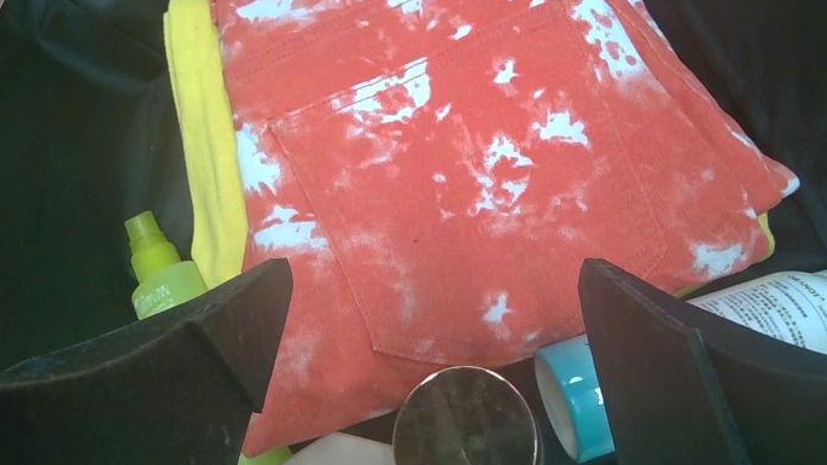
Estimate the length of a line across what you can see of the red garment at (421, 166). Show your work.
Real span ≈ 23.1 cm
Edge pixels: (244, 183), (744, 136)
Span in the image = √((744 - 244)² + (183 - 136)²) = 502 px
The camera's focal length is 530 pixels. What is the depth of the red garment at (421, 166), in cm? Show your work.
Distance from the camera = focal length × real span / span in the image = 530 × 23.1 / 502 = 24.4 cm
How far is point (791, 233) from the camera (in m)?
0.237
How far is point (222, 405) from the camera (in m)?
0.104
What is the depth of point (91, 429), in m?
0.065
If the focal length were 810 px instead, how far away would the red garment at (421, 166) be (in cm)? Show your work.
Distance from the camera = focal length × real span / span in the image = 810 × 23.1 / 502 = 37.3 cm
